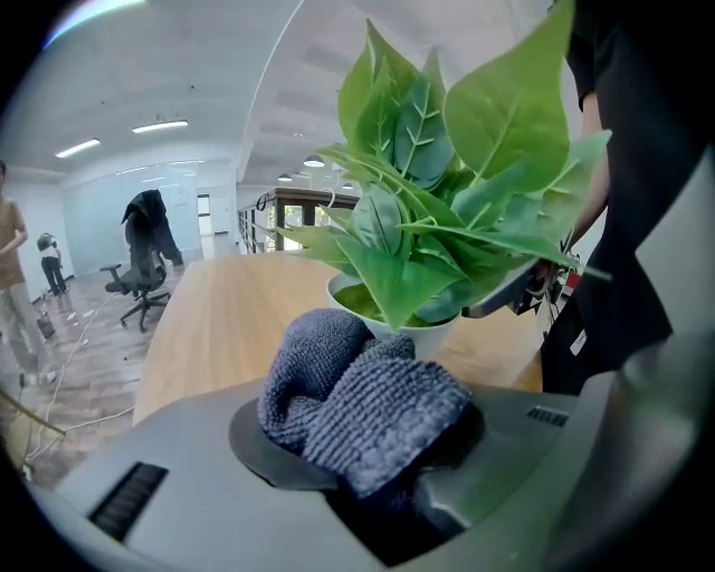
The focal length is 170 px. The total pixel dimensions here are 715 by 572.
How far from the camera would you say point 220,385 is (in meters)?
0.132

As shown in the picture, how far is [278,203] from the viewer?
0.674 m

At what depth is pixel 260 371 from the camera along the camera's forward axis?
0.532 feet

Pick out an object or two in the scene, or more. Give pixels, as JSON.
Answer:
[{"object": "cloth", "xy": [373, 409]}]

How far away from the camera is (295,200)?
28.04 inches
